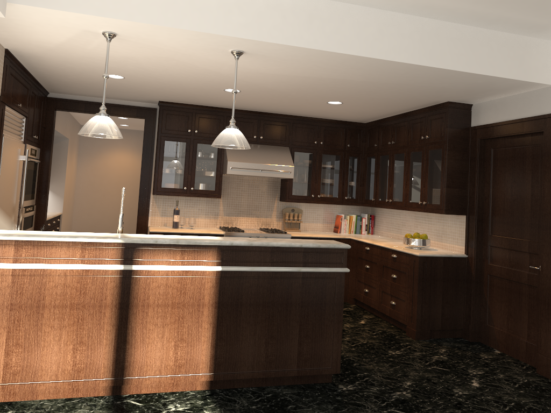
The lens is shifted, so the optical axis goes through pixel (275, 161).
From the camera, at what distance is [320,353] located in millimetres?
3663

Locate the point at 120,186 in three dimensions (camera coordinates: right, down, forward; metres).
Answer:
(-3.20, 0.51, 9.79)

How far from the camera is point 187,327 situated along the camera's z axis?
3387 mm

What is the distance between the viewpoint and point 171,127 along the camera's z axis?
6.38 m

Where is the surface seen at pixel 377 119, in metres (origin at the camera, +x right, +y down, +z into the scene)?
(1.46, -0.60, 6.80)

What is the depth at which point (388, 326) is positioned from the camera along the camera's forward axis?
551 centimetres

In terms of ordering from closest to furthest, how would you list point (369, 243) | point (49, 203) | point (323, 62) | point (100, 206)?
point (323, 62) < point (369, 243) < point (49, 203) < point (100, 206)

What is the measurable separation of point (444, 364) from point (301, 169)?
3301 millimetres

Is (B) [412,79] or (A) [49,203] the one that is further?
(A) [49,203]

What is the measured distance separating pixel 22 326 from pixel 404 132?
4736 millimetres

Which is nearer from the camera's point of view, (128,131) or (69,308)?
(69,308)

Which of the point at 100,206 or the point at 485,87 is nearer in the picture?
the point at 485,87

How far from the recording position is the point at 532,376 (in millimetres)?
4159

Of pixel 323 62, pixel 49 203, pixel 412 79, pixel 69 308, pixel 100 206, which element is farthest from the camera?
pixel 100 206

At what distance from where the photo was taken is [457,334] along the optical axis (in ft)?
17.1

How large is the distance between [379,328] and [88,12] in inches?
172

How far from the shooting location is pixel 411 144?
595cm

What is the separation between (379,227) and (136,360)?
15.3ft

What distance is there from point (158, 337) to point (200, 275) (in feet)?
1.68

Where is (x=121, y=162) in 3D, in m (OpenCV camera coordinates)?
(-3.19, 0.01, 9.82)

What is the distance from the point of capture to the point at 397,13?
3.89 metres

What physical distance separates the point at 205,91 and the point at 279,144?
5.40ft

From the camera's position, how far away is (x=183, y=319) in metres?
3.38
